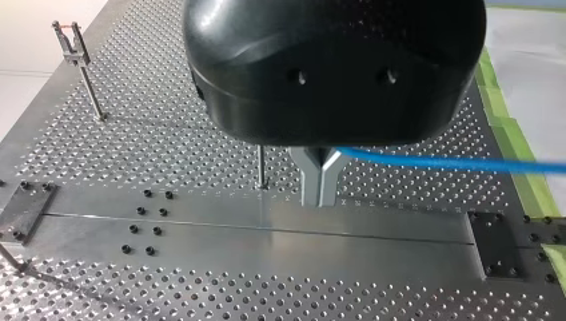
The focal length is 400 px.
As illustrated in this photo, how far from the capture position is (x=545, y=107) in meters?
0.745

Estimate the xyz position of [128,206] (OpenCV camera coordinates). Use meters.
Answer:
(-0.217, 0.051, 0.560)

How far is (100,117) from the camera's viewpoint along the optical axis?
2.218 ft

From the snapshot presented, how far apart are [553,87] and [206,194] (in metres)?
0.695

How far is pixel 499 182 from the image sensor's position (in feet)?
2.007

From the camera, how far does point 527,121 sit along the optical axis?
0.718 meters

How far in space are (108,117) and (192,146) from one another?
0.164m

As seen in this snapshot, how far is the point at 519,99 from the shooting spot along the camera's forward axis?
75.9cm

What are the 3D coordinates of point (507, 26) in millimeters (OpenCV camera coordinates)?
(516, -334, 948)

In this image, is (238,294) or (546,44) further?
(546,44)

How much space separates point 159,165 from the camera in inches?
24.22

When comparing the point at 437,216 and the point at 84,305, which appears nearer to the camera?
the point at 84,305

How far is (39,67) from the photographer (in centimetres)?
186.4

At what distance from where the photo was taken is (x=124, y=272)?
494 millimetres

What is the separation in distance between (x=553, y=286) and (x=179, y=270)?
45.7 cm

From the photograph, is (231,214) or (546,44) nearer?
(231,214)

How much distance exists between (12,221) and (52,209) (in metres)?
0.048
